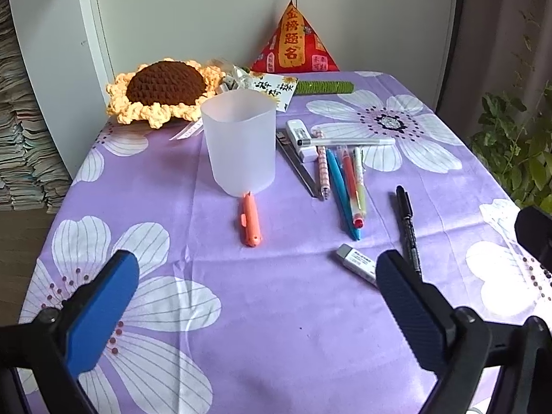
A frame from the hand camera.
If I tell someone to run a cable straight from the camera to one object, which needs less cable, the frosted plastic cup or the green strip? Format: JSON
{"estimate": "the frosted plastic cup"}
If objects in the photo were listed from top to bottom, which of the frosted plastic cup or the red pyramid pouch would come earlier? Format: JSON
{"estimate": "the red pyramid pouch"}
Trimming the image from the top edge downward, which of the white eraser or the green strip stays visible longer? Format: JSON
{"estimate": "the white eraser"}
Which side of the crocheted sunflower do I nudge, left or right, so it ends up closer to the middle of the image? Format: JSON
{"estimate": "left"}
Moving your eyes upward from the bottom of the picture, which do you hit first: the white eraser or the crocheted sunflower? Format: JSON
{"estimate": "the white eraser"}
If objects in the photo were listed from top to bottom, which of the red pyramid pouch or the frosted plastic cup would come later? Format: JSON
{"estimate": "the frosted plastic cup"}
